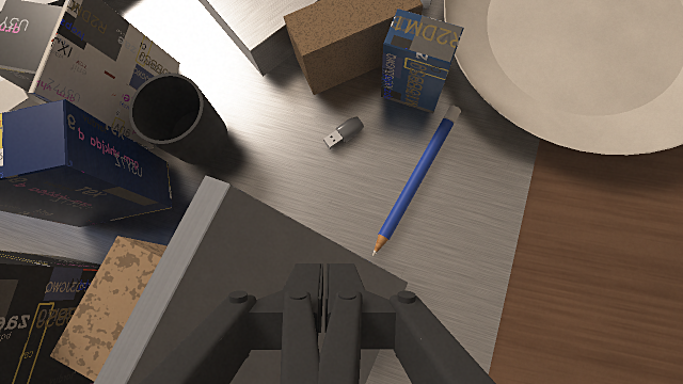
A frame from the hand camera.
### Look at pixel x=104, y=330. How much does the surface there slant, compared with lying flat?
0 degrees.

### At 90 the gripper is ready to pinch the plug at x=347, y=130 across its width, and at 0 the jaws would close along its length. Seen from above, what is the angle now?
35 degrees.

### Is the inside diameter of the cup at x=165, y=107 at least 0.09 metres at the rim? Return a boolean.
False

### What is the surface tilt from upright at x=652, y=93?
89 degrees.

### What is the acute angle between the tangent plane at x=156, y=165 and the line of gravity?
0 degrees.

